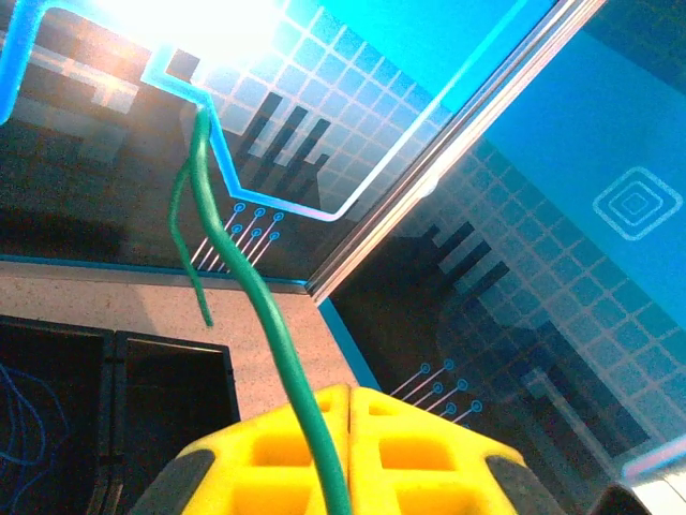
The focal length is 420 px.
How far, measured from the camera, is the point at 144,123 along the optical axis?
1.443ft

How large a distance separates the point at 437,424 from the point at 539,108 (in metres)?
0.66

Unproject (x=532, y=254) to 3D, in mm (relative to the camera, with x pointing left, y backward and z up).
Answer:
(-274, -602, 3)

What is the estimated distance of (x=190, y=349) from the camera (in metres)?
0.43

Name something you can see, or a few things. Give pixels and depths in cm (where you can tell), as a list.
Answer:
- thin green cable (262,300)
- black tray (108,397): 34.5 cm

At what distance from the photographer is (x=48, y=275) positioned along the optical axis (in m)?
0.48

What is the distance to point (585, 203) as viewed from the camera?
22.18 inches

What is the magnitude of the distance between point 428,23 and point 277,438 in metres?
0.56

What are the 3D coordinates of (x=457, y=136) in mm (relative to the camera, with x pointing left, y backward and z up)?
(-181, -660, 190)

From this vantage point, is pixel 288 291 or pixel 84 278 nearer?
pixel 84 278

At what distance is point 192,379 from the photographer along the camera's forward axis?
46.7 centimetres

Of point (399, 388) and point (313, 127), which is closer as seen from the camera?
point (313, 127)

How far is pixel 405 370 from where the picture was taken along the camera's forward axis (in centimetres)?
71.7

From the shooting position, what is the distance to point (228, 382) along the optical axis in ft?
1.43

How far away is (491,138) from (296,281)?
430 mm

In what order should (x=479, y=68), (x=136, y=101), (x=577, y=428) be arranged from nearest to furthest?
(x=136, y=101), (x=577, y=428), (x=479, y=68)

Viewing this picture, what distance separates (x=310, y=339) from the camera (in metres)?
0.70
